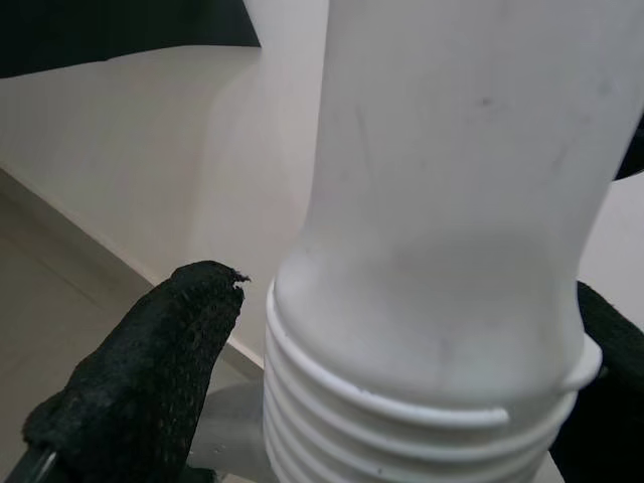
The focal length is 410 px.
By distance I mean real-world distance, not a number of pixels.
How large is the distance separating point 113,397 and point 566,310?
6.8 centimetres

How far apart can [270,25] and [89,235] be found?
2.041ft

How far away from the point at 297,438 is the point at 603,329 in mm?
54

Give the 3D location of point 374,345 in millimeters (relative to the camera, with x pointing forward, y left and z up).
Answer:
(59, -7, -14)

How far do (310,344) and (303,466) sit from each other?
2.0cm

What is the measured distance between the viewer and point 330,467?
6.2 centimetres

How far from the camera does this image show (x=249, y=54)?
0.525 m

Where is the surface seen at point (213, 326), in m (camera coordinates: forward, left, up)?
(0.084, 0.022, -0.017)

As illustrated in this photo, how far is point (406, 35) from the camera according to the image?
0.188ft

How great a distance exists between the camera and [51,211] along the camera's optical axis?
856 millimetres

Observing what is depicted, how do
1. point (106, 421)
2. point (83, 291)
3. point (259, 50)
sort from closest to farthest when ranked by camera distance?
point (106, 421) → point (259, 50) → point (83, 291)

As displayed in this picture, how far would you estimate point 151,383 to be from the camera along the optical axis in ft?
0.200

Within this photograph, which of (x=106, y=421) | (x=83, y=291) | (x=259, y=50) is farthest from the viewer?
(x=83, y=291)

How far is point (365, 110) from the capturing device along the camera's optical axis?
0.060 metres

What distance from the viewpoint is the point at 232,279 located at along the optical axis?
0.310 ft

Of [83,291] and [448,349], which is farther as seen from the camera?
[83,291]

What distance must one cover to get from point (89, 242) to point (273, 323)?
3.055 feet

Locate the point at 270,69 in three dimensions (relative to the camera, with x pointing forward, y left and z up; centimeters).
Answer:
(52.8, 7.0, 22.8)

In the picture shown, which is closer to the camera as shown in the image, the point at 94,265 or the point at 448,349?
the point at 448,349

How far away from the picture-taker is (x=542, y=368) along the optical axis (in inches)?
2.36

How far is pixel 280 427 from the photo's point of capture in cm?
6.7

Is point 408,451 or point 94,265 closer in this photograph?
point 408,451

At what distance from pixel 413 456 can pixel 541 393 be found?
21mm
